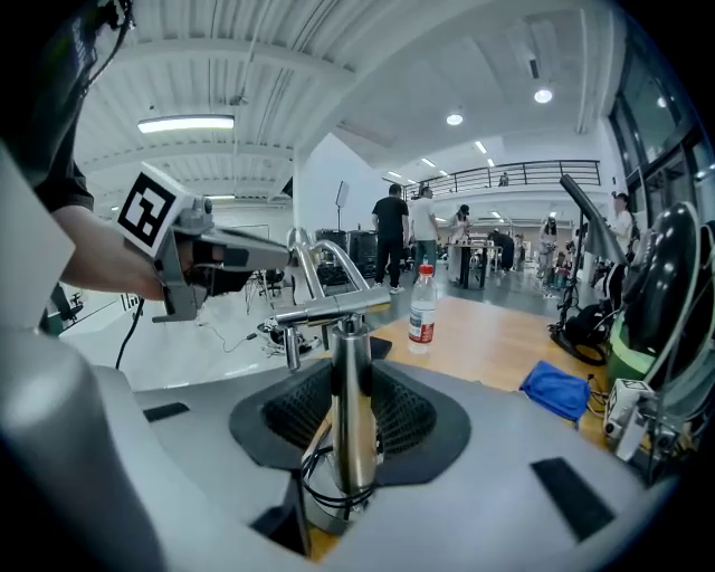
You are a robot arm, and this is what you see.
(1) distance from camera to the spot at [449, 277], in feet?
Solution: 10.5ft.
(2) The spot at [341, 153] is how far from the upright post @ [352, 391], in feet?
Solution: 12.9ft.
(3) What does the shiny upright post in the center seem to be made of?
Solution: Polished metal
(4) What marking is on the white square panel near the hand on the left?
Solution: It has a black-and-white blocky square marker pattern, like a fiducial tag.
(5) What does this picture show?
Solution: A fisheye view of a large white indoor workspace, with a gripper in front of a wooden table holding a bottle and other items, and several people in the background.
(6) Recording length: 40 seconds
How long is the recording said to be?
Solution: 40 seconds
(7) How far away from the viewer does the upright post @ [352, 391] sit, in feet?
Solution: 0.3ft.
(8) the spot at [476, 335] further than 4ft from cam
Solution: No.
